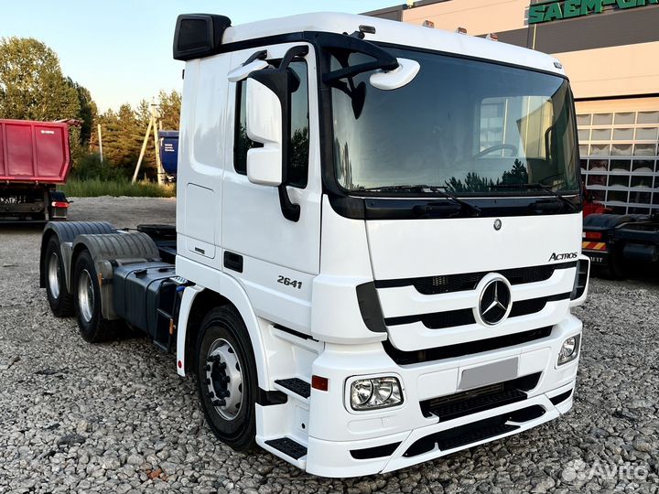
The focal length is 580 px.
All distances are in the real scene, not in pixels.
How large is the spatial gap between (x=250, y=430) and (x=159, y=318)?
1.46 meters

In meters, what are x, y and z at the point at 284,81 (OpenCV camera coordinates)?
(-0.21, -0.75, 2.65)

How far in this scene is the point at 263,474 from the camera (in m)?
3.33

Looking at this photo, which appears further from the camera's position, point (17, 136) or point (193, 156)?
point (17, 136)

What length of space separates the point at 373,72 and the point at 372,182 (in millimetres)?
504

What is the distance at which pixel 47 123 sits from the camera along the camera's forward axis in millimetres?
14133

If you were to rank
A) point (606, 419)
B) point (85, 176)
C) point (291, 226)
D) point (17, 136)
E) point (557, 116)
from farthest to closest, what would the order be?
point (85, 176)
point (17, 136)
point (606, 419)
point (557, 116)
point (291, 226)

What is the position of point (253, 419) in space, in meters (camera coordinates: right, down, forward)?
(-0.42, 0.96, 3.24)

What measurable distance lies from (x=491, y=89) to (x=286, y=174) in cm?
127

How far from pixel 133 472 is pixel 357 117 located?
2.34 metres

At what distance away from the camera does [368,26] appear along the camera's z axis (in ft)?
9.19

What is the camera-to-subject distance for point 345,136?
8.89 ft

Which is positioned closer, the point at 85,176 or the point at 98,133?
the point at 85,176

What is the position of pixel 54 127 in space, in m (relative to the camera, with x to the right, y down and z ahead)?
(-6.67, -2.90, 14.16)

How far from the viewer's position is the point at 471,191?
9.86ft

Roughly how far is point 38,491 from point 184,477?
2.45ft

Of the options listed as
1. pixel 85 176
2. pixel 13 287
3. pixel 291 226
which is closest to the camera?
pixel 291 226

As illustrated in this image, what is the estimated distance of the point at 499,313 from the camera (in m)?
3.06

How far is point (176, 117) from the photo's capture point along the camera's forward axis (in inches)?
1799

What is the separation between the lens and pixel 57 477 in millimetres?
3234

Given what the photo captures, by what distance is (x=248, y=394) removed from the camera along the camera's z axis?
3.28m

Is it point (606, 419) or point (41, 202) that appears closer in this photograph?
point (606, 419)

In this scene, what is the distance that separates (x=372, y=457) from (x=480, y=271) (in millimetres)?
1072
